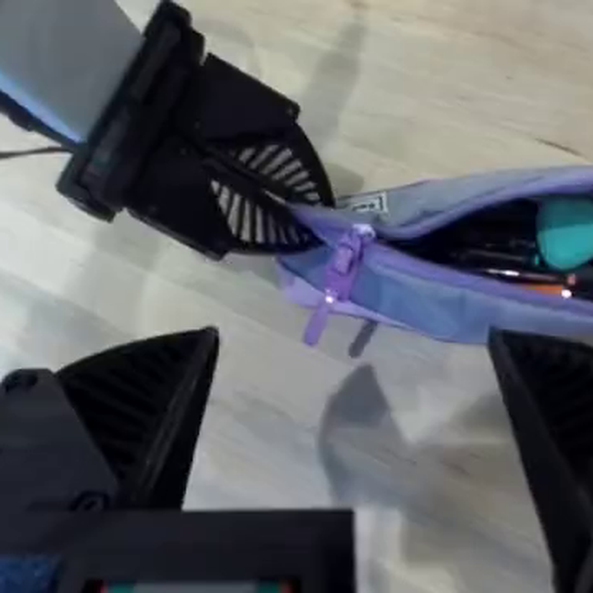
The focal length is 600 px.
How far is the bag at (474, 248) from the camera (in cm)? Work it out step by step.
Physical size ≈ 8.8 cm
Opposite edges: (473, 176), (477, 344)
Size in pixels = √((477 - 473)² + (344 - 176)²) = 168 px
Distance = focal length · physical size / size in pixels = 600 · 8.8 / 168 = 31.4 cm
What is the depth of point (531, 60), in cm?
39.8
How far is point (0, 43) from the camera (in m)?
0.211
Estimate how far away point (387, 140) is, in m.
0.410
